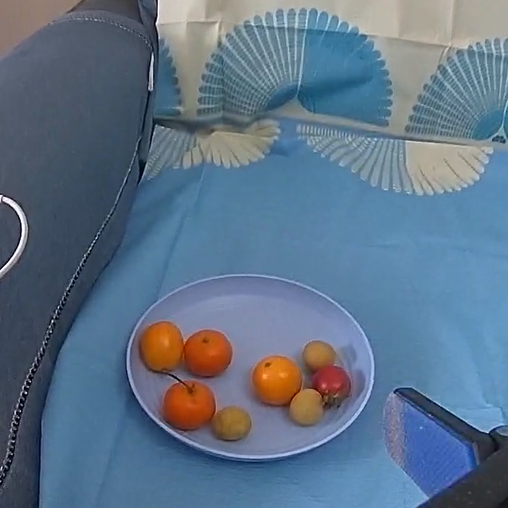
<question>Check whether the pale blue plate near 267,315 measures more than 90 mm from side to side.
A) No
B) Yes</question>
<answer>B</answer>
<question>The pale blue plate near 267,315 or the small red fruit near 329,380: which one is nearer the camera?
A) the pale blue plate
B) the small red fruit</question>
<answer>B</answer>
